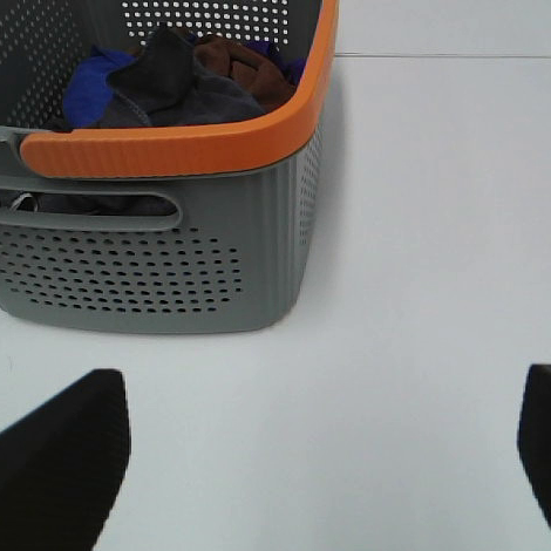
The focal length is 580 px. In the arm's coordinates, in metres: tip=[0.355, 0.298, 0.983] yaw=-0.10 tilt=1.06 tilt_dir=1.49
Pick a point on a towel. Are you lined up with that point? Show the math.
Towel: pixel (174, 80)
Going straight down, the gripper lands: below the picture
Offset right in the picture ≈ -0.120 m
Offset up in the picture ≈ 0.352 m
Picture right, in the arm's axes = (cos(yaw), sin(yaw)) = (cos(-0.10), sin(-0.10)) = (0.995, -0.100)
Picture up, in the arm's axes = (-sin(yaw), cos(yaw)) = (0.100, 0.995)
Move = offset right × picture right + offset up × picture up = -0.120 × (0.995, -0.100) + 0.352 × (0.100, 0.995) = (-0.084, 0.362) m
New position = tip + move = (0.355, 0.298) + (-0.084, 0.362) = (0.271, 0.660) m
Distance to move = √((-0.084)² + 0.362²) = 0.372 m
Lined up (within 0.02 m)? 0.372 ≥ 0.02, so no
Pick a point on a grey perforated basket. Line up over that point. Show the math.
Grey perforated basket: pixel (151, 258)
Going straight down, the gripper lands: below the picture
Offset right in the picture ≈ -0.106 m
Offset up in the picture ≈ 0.173 m
Picture right, in the arm's axes = (cos(yaw), sin(yaw)) = (cos(-0.10), sin(-0.10)) = (0.995, -0.100)
Picture up, in the arm's axes = (-sin(yaw), cos(yaw)) = (0.100, 0.995)
Move = offset right × picture right + offset up × picture up = -0.106 × (0.995, -0.100) + 0.173 × (0.100, 0.995) = (-0.088, 0.183) m
New position = tip + move = (0.355, 0.298) + (-0.088, 0.183) = (0.267, 0.481) m
Distance to move = √((-0.088)² + 0.183²) = 0.203 m
Lined up to begin with (within 0.02 m)? 0.203 ≥ 0.02, so no
